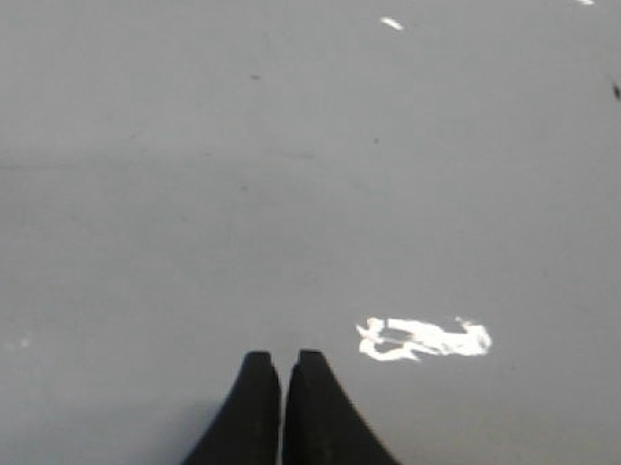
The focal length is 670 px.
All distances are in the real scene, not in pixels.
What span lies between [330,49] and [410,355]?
2.74 inches

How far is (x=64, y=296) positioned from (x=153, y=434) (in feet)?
0.118

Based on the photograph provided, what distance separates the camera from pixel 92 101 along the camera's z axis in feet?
0.492

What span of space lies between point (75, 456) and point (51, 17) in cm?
9.8

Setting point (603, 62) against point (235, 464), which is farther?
point (603, 62)

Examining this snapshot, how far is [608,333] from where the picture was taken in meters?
0.147

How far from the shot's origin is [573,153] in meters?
0.148

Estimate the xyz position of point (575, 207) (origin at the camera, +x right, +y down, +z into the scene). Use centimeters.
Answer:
(5.7, -0.5, 14.8)

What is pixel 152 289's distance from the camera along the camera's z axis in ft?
0.485

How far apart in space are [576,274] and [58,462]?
0.119m

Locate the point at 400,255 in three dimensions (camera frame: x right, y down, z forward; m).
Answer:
(0.020, 0.005, 0.148)

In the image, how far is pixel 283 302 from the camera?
0.148m

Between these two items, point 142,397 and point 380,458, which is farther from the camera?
point 142,397

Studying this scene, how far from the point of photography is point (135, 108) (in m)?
0.150

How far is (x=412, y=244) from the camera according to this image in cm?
14.8

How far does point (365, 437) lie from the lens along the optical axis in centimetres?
8.7

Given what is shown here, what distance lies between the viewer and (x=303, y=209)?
5.85 inches

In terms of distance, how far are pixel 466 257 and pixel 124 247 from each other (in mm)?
75

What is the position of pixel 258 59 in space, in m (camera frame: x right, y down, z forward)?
(-0.012, -0.039, 0.150)

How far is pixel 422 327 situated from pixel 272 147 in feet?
0.168

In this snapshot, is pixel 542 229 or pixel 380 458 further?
pixel 542 229
